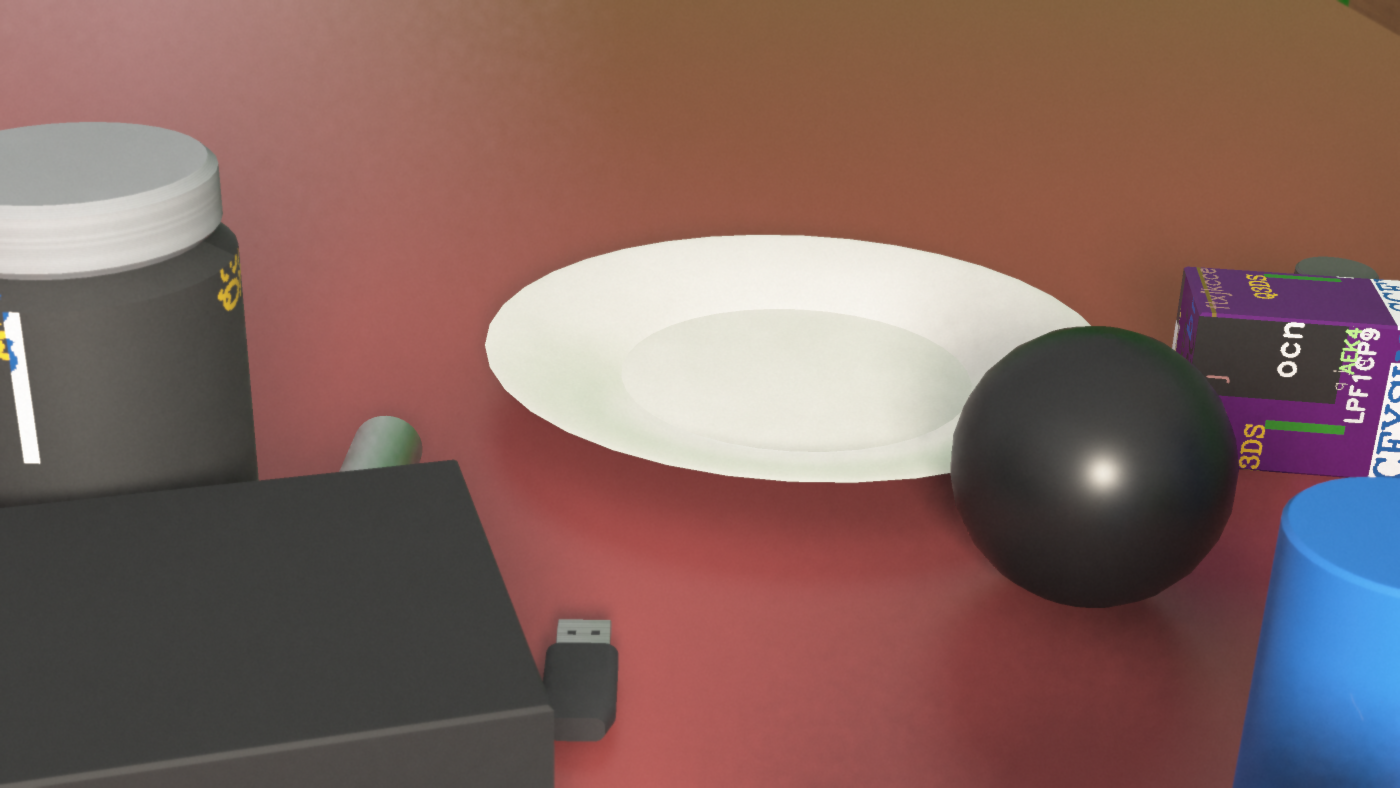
- How far does the plate at pixel (766, 353) lie from the point of view of this shot, in cm? Round it.
= 55
- How far does the surface at (806, 463) lie from the point of view of this shot, in cm? Round it.
= 47
- How far does the plug at pixel (582, 680) lie from the point of view of this shot, in cm? Round it.
= 38
- How far does the ball at pixel (1094, 466) lie from the point of view of this shot, in cm? Round it.
= 39
- How far does the surface at (259, 341) lie from the point of view of this shot, in cm? Round it.
= 56
- How far does the surface at (1310, 677) lie from the point of view of this shot, in cm? Round it.
= 28
- If I drew a straight line from the plate at pixel (766, 353) to the plug at pixel (582, 680), how long would it be, in cm? Round it.
= 19
